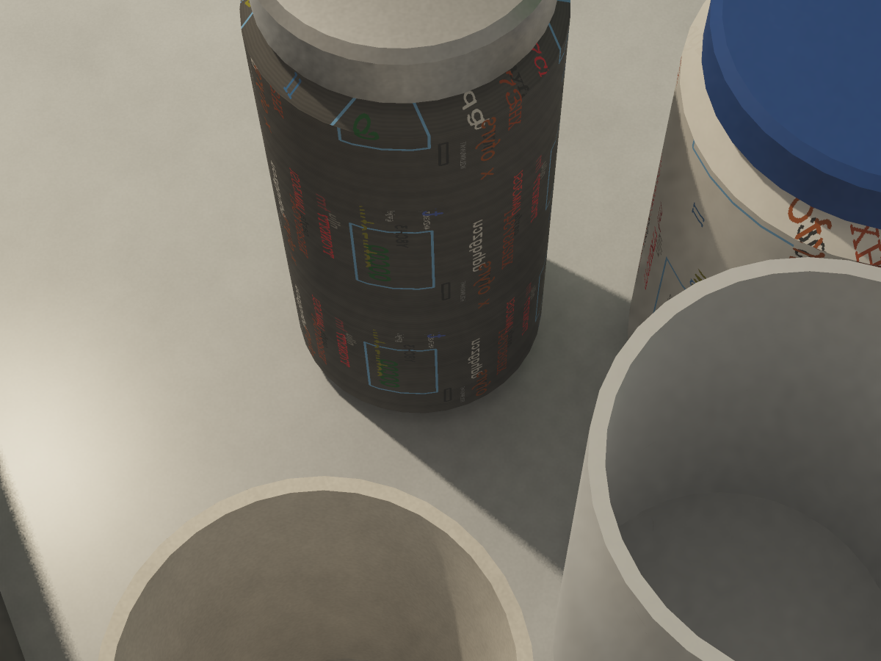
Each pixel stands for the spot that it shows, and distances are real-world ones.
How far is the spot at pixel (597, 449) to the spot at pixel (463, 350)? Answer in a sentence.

Going straight from the spot at pixel (597, 449) to the spot at pixel (463, 350) covers 9.8 centimeters.

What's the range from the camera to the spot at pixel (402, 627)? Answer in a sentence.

From the lens, the spot at pixel (402, 627) is about 33.2 centimeters away.

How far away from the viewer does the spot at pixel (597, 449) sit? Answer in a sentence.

The spot at pixel (597, 449) sits 26.0 centimeters from the camera.

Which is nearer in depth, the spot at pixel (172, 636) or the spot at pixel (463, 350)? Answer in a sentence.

Of the spot at pixel (172, 636) and the spot at pixel (463, 350), nearest the camera position is the spot at pixel (172, 636).

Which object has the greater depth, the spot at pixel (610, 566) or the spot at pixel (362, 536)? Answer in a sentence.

Between the spot at pixel (610, 566) and the spot at pixel (362, 536), the more distant from the lens is the spot at pixel (362, 536).

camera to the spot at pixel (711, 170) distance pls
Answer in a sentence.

The distance from the camera to the spot at pixel (711, 170) is 28.8 centimeters.

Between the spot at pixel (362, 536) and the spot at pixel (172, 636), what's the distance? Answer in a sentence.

The distance from the spot at pixel (362, 536) to the spot at pixel (172, 636) is 4.3 centimeters.

